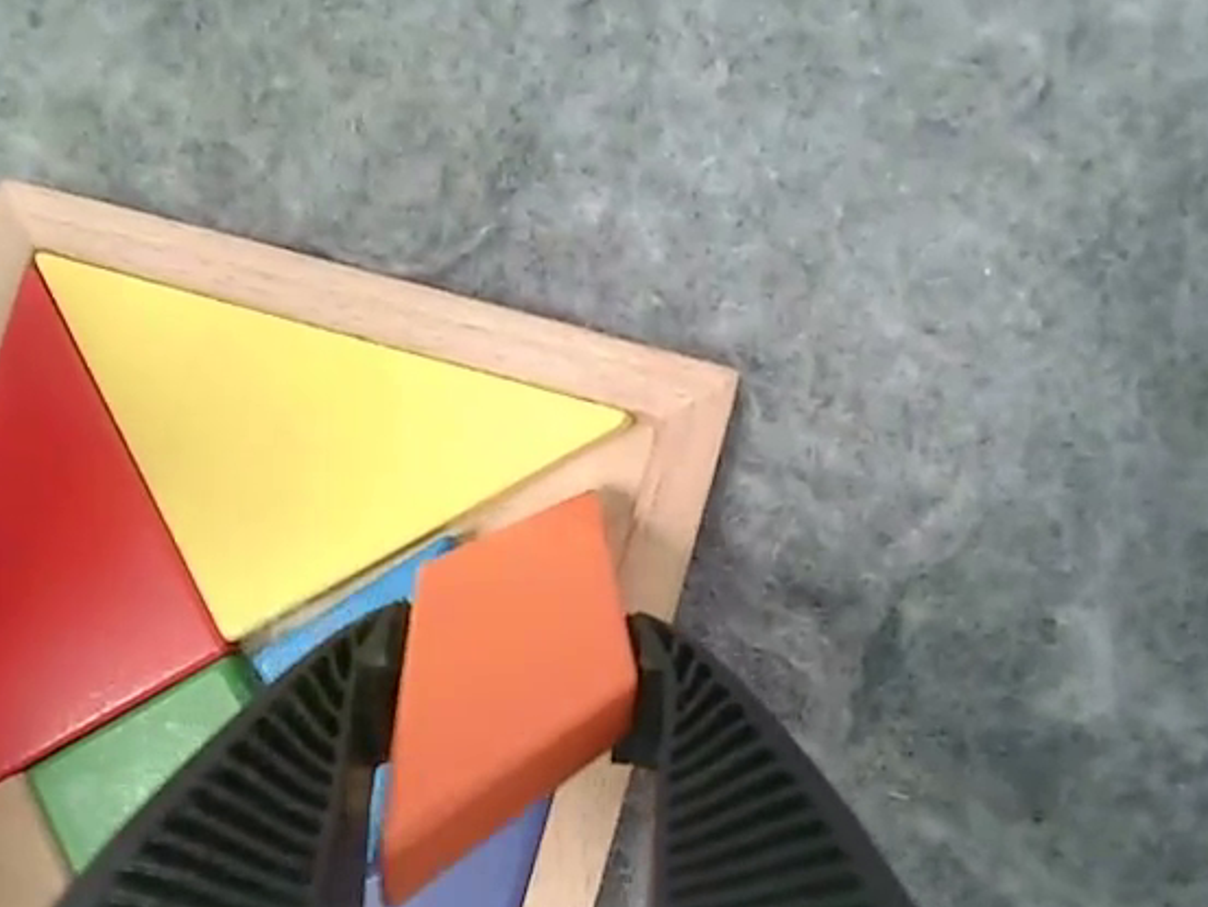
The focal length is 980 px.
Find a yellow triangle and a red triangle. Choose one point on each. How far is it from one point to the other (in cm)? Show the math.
Yellow triangle: pixel (295, 427), depth ~ 14.9 cm
Red triangle: pixel (22, 580), depth ~ 15.2 cm
Difference across the image ~ 4.8 cm
Depth difference = 15.2 - 14.9 = 0.3 cm
Straight-line distance = sqrt(difference across the image**2 + depth difference**2) = sqrt(4.8**2 + 0.3**2) = 4.8 cm
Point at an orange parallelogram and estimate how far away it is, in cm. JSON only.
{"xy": [505, 678], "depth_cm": 11.1}
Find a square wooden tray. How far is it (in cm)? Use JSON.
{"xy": [682, 403], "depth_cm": 14.5}
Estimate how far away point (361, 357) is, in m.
0.149
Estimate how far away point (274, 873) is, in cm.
8.5
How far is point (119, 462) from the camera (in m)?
0.151
